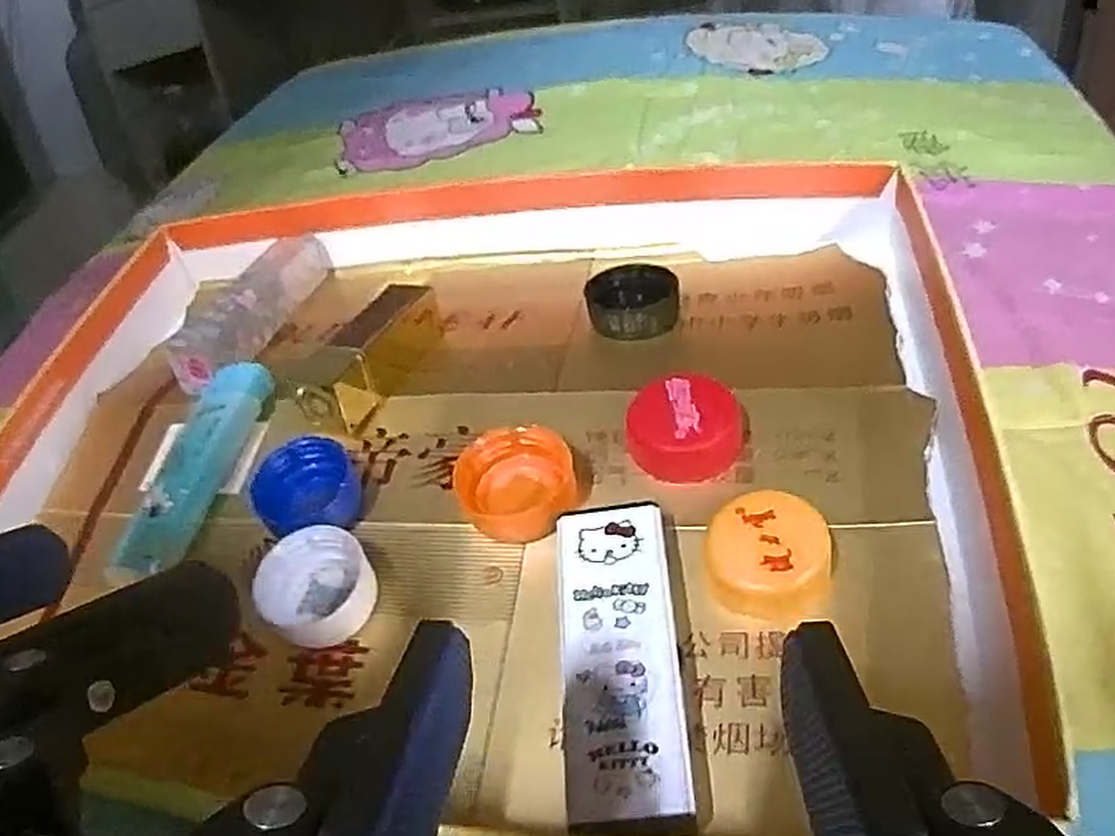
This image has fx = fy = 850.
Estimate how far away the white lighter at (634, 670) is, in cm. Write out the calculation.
Real size ≈ 2.6 cm
Edges: (562, 676), (688, 667)
Size in pixels = √((688 − 562)² + (676 − 667)²) = 126 px
Distance = focal length × real size ÷ size in pixels = 850 × 2.6 ÷ 126 = 17.5 cm
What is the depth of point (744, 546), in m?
0.189
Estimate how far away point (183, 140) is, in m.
1.884
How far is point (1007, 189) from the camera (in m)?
0.331
